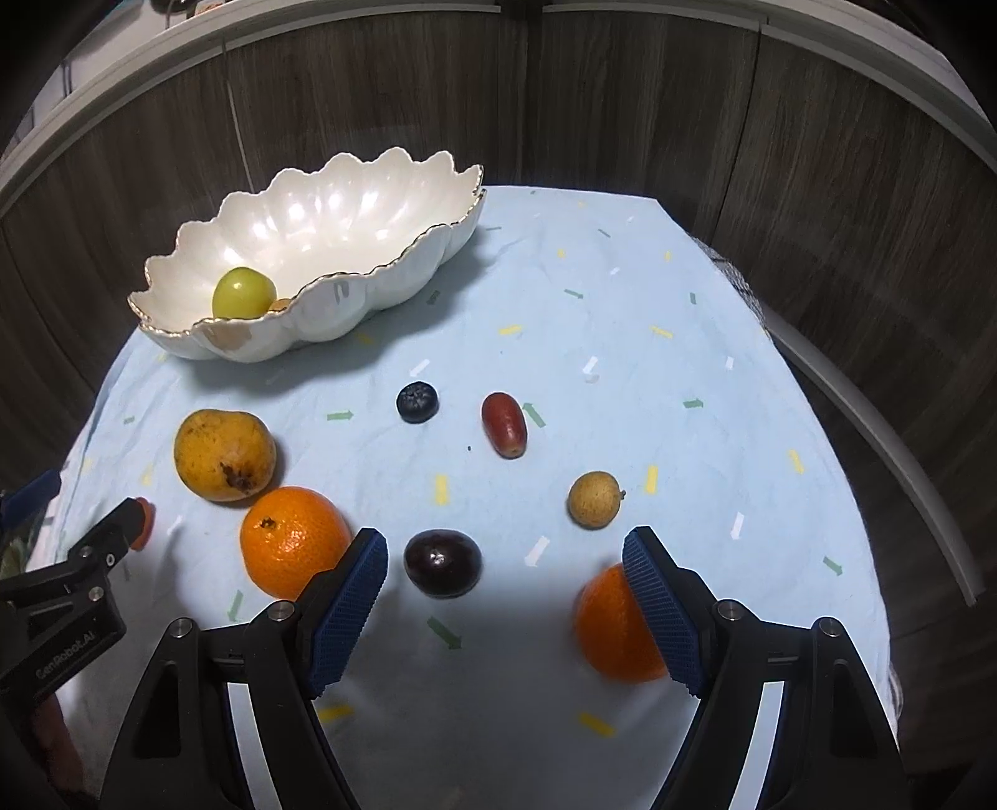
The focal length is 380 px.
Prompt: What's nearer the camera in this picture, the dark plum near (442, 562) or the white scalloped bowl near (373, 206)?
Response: the dark plum

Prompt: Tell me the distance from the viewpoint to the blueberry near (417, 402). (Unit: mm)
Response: 185 mm

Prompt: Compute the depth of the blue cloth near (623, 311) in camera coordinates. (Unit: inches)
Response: 9.6 in

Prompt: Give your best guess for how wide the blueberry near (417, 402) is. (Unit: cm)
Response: 2.1 cm

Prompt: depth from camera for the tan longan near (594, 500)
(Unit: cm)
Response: 14.7 cm

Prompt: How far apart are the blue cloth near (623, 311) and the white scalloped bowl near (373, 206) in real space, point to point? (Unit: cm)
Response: 25.2 cm

